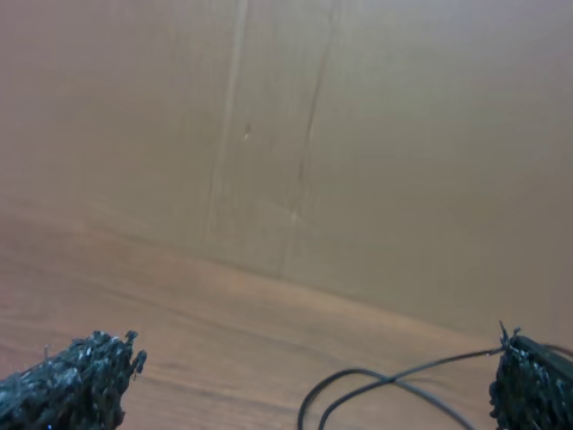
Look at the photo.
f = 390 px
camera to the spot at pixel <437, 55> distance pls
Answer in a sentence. From the lens, the spot at pixel <437, 55> is about 0.511 m away.
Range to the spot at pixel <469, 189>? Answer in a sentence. From where the picture was taken, the spot at pixel <469, 189> is about 0.535 m away.
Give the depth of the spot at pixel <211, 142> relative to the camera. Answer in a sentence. In camera coordinates, the spot at pixel <211, 142> has a depth of 0.636 m.
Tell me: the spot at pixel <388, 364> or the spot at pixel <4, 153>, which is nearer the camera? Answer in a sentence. The nearer to the camera, of the spot at pixel <388, 364> and the spot at pixel <4, 153>, is the spot at pixel <388, 364>.
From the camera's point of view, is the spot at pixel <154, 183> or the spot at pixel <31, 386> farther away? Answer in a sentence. Of the two, the spot at pixel <31, 386> and the spot at pixel <154, 183>, the farther is the spot at pixel <154, 183>.
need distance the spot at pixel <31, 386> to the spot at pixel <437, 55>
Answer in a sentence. distance from the spot at pixel <31, 386> to the spot at pixel <437, 55> is roughly 0.565 m
